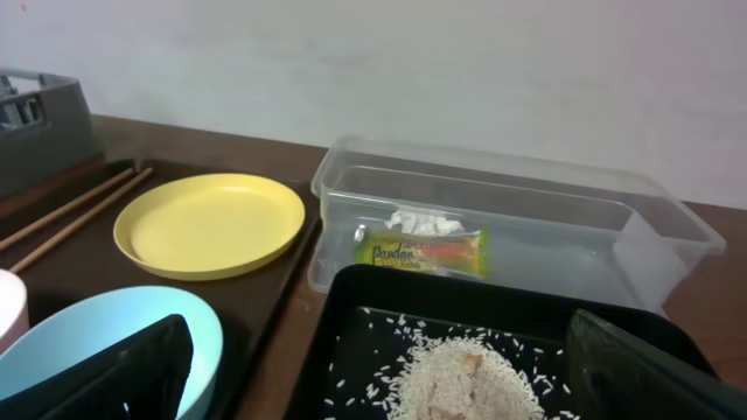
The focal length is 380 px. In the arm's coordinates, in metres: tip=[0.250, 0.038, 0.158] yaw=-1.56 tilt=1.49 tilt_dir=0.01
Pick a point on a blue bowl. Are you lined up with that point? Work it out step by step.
Blue bowl: pixel (105, 319)
Spot straight below the gripper: below the picture
Offset right in the picture ≈ -0.171 m
Offset up in the picture ≈ 0.115 m
Picture right, in the arm's axes = (cos(yaw), sin(yaw)) = (cos(-1.56), sin(-1.56)) = (0.011, -1.000)
Picture up, in the arm's axes = (-sin(yaw), cos(yaw)) = (1.000, 0.011)
Move = offset right * picture right + offset up * picture up = -0.171 * (0.011, -1.000) + 0.115 * (1.000, 0.011) = (0.113, 0.172) m
New position = tip + move = (0.250, 0.038) + (0.113, 0.172) = (0.363, 0.210) m
Length of the move = sqrt(0.113^2 + 0.172^2) = 0.206 m
Lined up (within 0.02 m)? 0.206 >= 0.02, so no
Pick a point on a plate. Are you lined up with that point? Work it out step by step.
Plate: pixel (211, 225)
Spot straight below the gripper: below the picture
Offset right in the picture ≈ -0.162 m
Offset up in the picture ≈ 0.274 m
Picture right, in the arm's axes = (cos(yaw), sin(yaw)) = (cos(-1.56), sin(-1.56)) = (0.011, -1.000)
Picture up, in the arm's axes = (-sin(yaw), cos(yaw)) = (1.000, 0.011)
Move = offset right * picture right + offset up * picture up = -0.162 * (0.011, -1.000) + 0.274 * (1.000, 0.011) = (0.272, 0.165) m
New position = tip + move = (0.250, 0.038) + (0.272, 0.165) = (0.522, 0.203) m
Length of the move = sqrt(0.272^2 + 0.165^2) = 0.318 m
Lined up (within 0.02 m)? 0.318 >= 0.02, so no
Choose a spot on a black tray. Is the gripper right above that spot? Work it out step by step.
Black tray: pixel (460, 305)
Spot straight below the gripper: below the picture
Offset right in the picture ≈ 0.080 m
Offset up in the picture ≈ 0.165 m
Picture right, in the arm's axes = (cos(yaw), sin(yaw)) = (cos(-1.56), sin(-1.56)) = (0.011, -1.000)
Picture up, in the arm's axes = (-sin(yaw), cos(yaw)) = (1.000, 0.011)
Move = offset right * picture right + offset up * picture up = 0.080 * (0.011, -1.000) + 0.165 * (1.000, 0.011) = (0.166, -0.078) m
New position = tip + move = (0.250, 0.038) + (0.166, -0.078) = (0.416, -0.040) m
Length of the move = sqrt(0.166^2 + (-0.078)^2) = 0.183 m
Lined up (within 0.02 m)? 0.183 >= 0.02, so no
